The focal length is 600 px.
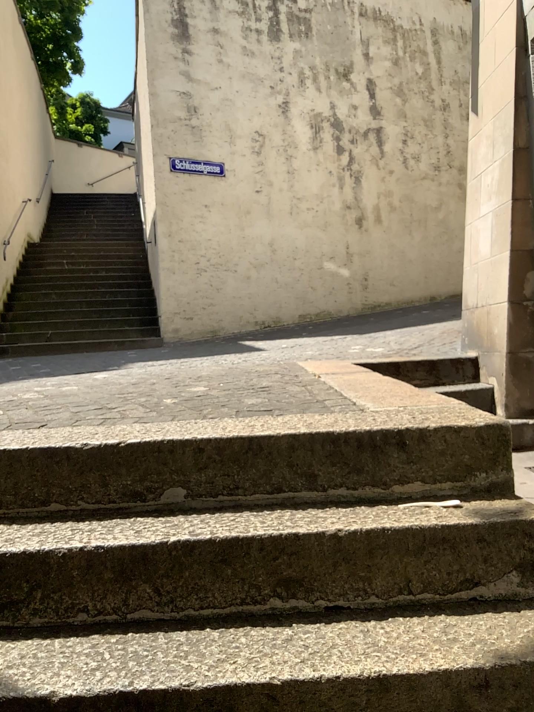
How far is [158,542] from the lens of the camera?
4.50ft

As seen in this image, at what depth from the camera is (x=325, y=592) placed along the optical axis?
1381mm

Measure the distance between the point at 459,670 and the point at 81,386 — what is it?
201cm

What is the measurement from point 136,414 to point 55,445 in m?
0.43

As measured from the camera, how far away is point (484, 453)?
1.62 meters

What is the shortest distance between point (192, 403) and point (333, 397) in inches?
20.5

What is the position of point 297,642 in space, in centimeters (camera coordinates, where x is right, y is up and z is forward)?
(6, -59, 122)

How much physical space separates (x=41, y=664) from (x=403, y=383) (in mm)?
1532

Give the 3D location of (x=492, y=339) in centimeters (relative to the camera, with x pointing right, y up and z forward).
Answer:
(139, 9, 371)

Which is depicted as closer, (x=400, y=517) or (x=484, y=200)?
(x=400, y=517)

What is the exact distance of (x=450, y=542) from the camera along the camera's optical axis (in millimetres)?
1383

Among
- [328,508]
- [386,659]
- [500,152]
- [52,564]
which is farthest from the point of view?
[500,152]

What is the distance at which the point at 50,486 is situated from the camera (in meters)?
1.62

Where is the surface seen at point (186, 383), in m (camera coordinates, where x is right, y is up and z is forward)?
(-0.37, -0.13, 2.67)

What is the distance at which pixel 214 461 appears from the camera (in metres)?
1.61

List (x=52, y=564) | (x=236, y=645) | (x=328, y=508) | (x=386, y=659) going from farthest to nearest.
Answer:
(x=328, y=508)
(x=52, y=564)
(x=236, y=645)
(x=386, y=659)

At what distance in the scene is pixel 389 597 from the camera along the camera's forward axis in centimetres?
138

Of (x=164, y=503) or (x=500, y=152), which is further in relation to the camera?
(x=500, y=152)

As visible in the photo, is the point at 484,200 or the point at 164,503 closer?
the point at 164,503

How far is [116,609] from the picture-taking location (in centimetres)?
136

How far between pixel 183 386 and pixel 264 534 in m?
1.31

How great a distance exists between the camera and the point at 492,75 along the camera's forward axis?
3609 mm

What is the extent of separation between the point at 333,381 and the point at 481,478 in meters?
0.93
